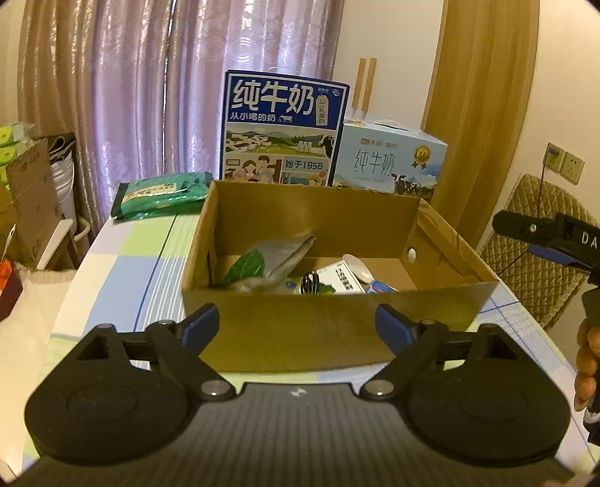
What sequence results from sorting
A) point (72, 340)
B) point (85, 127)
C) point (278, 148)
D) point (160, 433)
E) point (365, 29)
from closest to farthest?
point (160, 433), point (72, 340), point (278, 148), point (365, 29), point (85, 127)

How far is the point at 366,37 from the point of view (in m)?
0.891

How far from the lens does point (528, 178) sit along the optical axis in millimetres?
717

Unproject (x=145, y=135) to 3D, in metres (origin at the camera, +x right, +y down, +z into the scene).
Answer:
(-0.785, -0.538, 1.217)

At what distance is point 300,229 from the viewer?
1.410 ft

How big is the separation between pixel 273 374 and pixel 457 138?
81.6 centimetres

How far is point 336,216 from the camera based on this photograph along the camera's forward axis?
1.398 feet

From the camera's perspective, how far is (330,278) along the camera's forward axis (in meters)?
0.362

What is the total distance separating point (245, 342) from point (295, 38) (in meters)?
1.403

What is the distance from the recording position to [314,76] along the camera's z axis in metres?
1.239

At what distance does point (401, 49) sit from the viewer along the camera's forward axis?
0.704m

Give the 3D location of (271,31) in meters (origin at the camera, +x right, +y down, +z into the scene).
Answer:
(-0.129, -1.019, 1.088)

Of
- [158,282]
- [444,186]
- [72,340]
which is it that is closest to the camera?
[72,340]

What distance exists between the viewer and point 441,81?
1.980ft

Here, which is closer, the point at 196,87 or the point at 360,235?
the point at 360,235

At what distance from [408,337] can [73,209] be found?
1.611 metres

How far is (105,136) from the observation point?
1137 mm

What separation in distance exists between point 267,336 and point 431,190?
55.9 cm

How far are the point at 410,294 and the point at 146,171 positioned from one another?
1484 millimetres

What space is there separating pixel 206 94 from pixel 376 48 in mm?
830

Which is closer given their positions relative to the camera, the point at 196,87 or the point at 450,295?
the point at 450,295

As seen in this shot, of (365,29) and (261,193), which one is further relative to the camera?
(365,29)

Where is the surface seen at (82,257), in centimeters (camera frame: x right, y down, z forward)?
(-115.7, 9.9, 117.2)
